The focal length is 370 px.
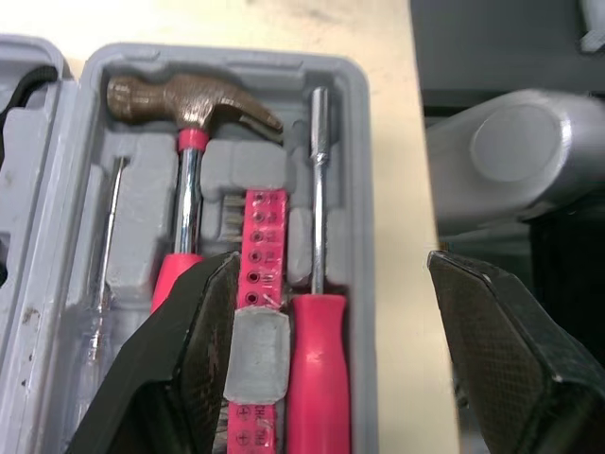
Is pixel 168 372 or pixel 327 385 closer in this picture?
pixel 168 372

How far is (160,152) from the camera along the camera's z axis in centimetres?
15.0

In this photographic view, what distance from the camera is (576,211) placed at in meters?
0.254

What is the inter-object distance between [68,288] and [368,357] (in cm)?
11.1

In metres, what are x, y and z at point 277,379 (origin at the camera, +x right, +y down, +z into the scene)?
(-0.009, 0.054, 0.131)

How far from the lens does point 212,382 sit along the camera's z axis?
0.075m

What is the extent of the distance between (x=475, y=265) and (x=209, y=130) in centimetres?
11.8

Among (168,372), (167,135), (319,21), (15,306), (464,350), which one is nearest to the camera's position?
(168,372)

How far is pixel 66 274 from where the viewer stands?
13.2 cm

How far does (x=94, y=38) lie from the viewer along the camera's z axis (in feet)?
0.578

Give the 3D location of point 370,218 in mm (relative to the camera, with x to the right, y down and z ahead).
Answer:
(27, -4, 149)

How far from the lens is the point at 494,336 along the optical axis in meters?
0.070

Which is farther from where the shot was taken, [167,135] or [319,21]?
[319,21]

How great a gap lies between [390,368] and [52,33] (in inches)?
8.51

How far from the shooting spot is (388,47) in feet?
0.624

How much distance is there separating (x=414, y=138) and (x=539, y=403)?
0.138 metres

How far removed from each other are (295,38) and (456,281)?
0.500 feet

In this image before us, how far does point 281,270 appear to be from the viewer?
14.2cm

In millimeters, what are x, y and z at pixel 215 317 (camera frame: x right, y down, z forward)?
(-18, 19, 78)

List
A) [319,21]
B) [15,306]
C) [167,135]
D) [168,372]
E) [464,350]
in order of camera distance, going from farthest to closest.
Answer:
[319,21] > [167,135] > [15,306] > [464,350] > [168,372]

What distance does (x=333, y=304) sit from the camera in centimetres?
13.8

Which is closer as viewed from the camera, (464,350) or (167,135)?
(464,350)

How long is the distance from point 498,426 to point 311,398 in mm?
74
